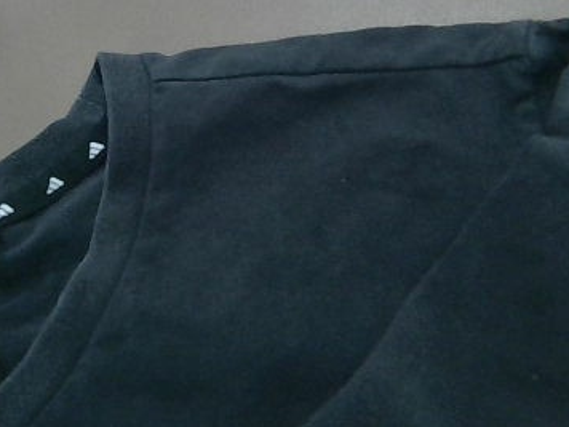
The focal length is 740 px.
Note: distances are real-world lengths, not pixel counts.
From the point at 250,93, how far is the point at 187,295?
0.229 feet

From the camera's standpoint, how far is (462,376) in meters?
0.209

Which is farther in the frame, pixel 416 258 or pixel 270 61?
pixel 270 61

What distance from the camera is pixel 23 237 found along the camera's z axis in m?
0.243

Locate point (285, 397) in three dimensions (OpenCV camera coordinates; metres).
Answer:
(0.000, 0.052, 0.216)

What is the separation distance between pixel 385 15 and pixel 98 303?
14.0 cm

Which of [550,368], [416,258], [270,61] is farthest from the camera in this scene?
[270,61]

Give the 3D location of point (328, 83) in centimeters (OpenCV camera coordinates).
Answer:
(1.5, -4.3, 24.7)

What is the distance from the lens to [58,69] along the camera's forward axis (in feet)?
0.895

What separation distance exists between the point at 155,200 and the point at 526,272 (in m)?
0.112

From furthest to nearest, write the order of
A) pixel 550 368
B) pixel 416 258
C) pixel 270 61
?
pixel 270 61 → pixel 416 258 → pixel 550 368

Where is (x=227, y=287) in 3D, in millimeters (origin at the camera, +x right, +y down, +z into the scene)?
(-17, 22, 228)

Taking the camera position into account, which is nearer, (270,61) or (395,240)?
(395,240)

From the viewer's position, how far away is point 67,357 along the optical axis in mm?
223

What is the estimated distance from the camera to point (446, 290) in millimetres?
218

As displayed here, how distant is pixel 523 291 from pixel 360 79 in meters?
0.085

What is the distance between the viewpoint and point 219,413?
0.217 metres

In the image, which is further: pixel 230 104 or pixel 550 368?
pixel 230 104

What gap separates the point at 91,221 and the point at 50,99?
57 millimetres

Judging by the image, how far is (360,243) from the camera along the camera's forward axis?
0.751 feet

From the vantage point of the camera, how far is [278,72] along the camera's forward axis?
248 mm

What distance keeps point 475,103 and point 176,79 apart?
0.319 ft

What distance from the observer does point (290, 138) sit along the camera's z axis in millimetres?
243
